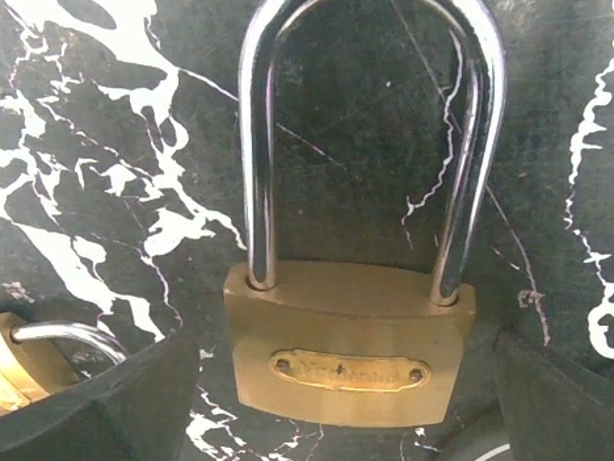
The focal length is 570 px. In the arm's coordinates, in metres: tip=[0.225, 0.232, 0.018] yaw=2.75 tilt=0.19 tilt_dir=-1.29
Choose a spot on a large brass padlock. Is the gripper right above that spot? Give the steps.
Large brass padlock: pixel (347, 338)
Going straight down, the gripper lands at: (346, 343)
Gap right in the image ≈ 0.002 m
Gap up in the image ≈ 0.015 m
Image right, in the arm's axes = (cos(yaw), sin(yaw)) = (cos(2.75), sin(2.75)) = (-0.924, 0.382)
Image up, in the arm's axes = (-sin(yaw), cos(yaw)) = (-0.382, -0.924)
Move = gap right · image right + gap up · image up = 0.002 · (-0.924, 0.382) + 0.015 · (-0.382, -0.924) = (-0.008, -0.013) m
Goal = tip + move = (0.225, 0.232) + (-0.008, -0.013) = (0.217, 0.219) m
Distance to move = √((-0.008)² + (-0.013)²) = 0.015 m
Lined up (within 0.02 m)? 0.015 < 0.02, so yes
